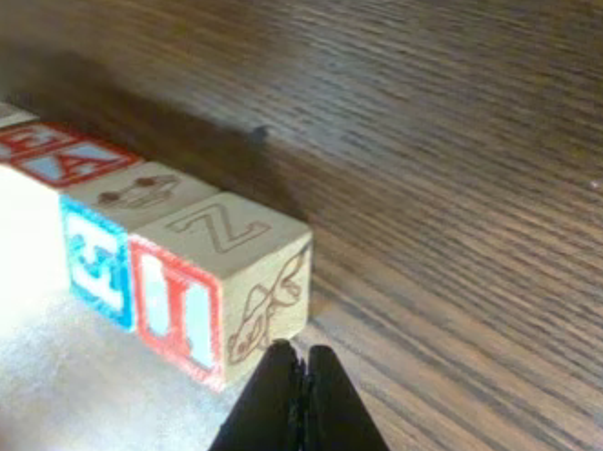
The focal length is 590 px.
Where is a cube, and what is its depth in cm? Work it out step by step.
Location: (133, 195)
Edge pixels: (78, 295), (157, 164)
Size in pixels = √((157 - 78)² + (295 - 164)²) = 153 px
Actual size ≈ 4.0 cm
Depth = focal length × actual size / size in pixels = 590 × 4.0 / 153 = 15.4 cm
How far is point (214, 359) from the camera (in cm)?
12.5
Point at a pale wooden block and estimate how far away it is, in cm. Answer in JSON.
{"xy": [223, 251], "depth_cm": 12.6}
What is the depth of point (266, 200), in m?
0.146
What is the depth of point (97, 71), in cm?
17.7
